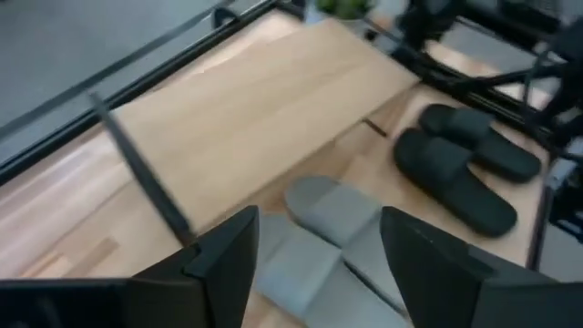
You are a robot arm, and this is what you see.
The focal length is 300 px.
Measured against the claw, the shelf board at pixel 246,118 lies left.
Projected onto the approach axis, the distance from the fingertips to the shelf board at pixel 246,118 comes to 28 cm.
